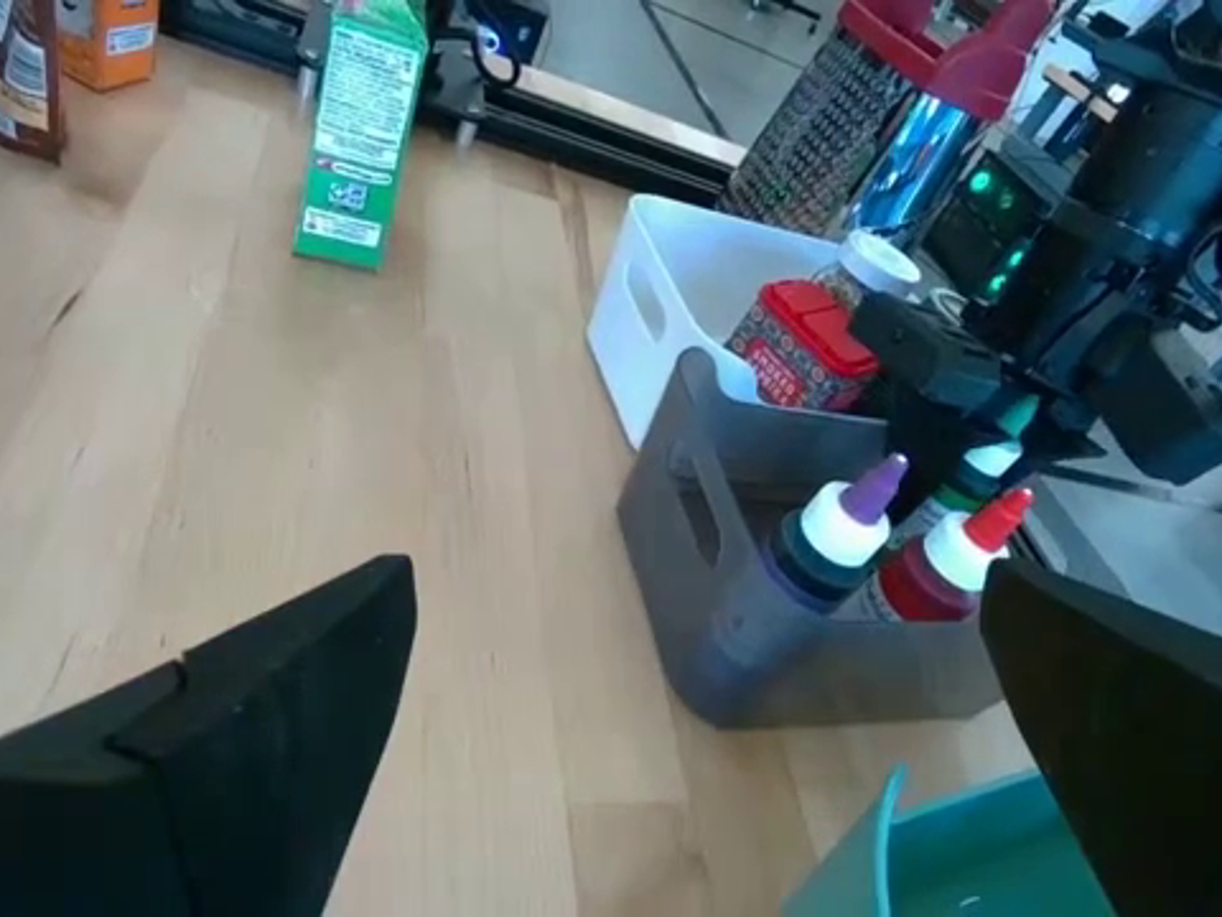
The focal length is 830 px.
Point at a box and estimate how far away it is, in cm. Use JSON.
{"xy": [388, 54], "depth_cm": 35.6}
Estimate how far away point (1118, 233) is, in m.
0.302
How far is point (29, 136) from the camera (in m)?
0.376
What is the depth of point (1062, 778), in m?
0.091
